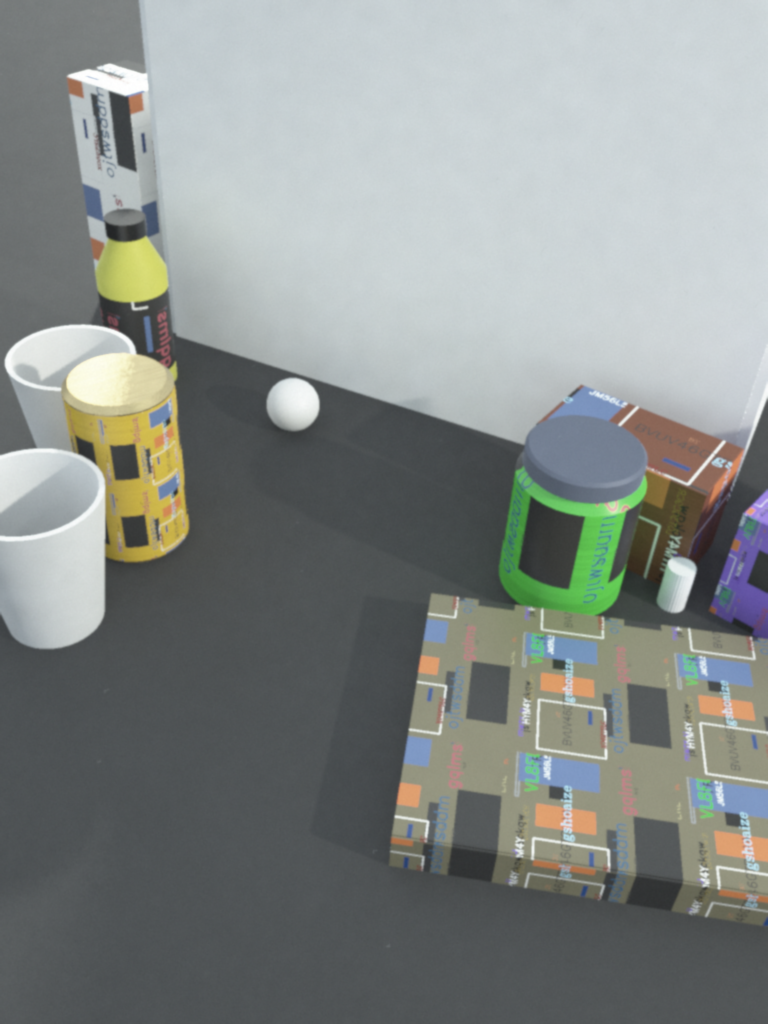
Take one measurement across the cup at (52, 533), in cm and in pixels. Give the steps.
Real size ~ 11.7 cm
Edge pixels: (52, 449), (52, 648)
Apparent size = 648 - 449 = 199 px
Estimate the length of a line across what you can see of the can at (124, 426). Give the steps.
Real size ~ 13.3 cm
Edge pixels: (111, 354), (149, 560)
Apparent size = sqrt((149 - 111)**2 + (560 - 354)**2) = 209 px
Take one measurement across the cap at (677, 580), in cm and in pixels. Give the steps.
Real size ~ 3.6 cm
Edge pixels: (668, 611), (684, 558)
Apparent size = sqrt((684 - 668)**2 + (611 - 558)**2) = 55 px
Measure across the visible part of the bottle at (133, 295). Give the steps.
Real size ~ 5.2 cm
Edge pixels: (99, 299), (168, 292)
Apparent size = sqrt((168 - 99)**2 + (299 - 292)**2) = 69 px
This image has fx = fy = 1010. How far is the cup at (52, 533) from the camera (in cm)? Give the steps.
Depth = focal length * real size / apparent size = 1010 * 11.7 / 199 = 59.4 cm
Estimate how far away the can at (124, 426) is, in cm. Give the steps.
Depth = focal length * real size / apparent size = 1010 * 13.3 / 209 = 64.3 cm
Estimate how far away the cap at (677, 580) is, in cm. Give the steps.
Depth = focal length * real size / apparent size = 1010 * 3.6 / 55 = 66.1 cm
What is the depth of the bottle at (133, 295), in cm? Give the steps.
Depth = focal length * real size / apparent size = 1010 * 5.2 / 69 = 76.1 cm
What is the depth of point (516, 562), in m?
0.623
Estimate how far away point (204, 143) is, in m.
0.757
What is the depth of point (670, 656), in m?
0.580
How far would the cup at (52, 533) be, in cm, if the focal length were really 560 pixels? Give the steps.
Depth = focal length * real size / apparent size = 560 * 11.7 / 199 = 32.9 cm
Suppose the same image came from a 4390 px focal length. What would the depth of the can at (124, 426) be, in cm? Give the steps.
Depth = focal length * real size / apparent size = 4390 * 13.3 / 209 = 279.4 cm
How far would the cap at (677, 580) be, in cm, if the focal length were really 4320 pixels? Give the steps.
Depth = focal length * real size / apparent size = 4320 * 3.6 / 55 = 282.8 cm
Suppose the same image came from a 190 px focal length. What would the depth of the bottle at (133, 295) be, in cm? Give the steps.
Depth = focal length * real size / apparent size = 190 * 5.2 / 69 = 14.3 cm
